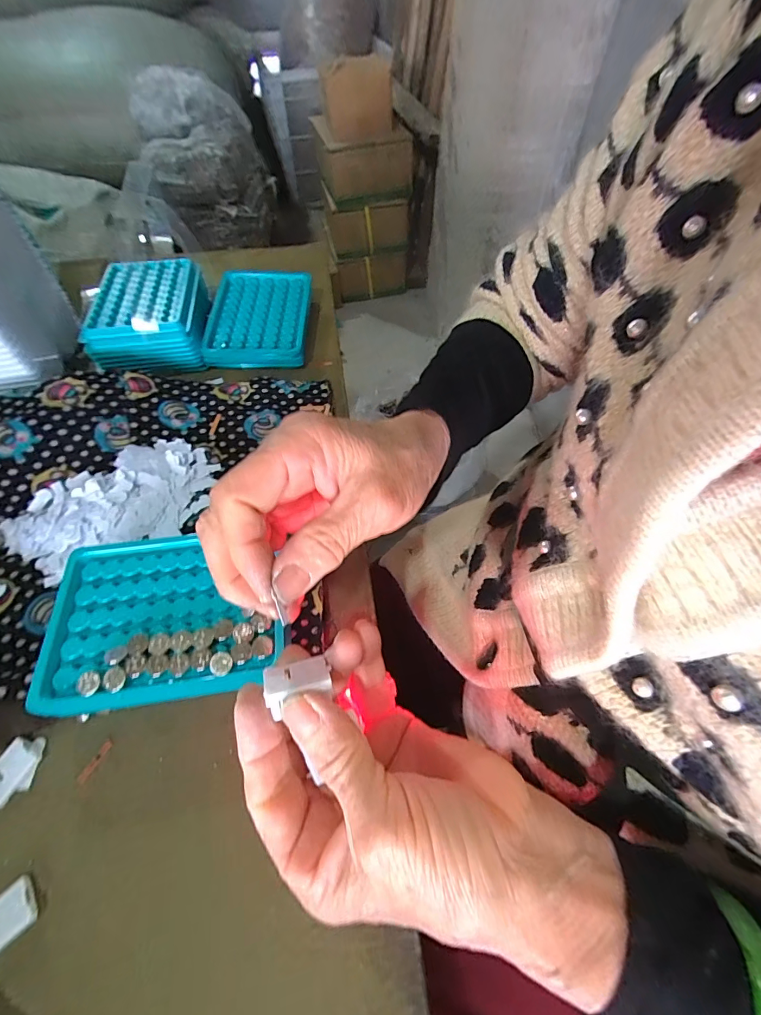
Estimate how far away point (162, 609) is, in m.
0.241
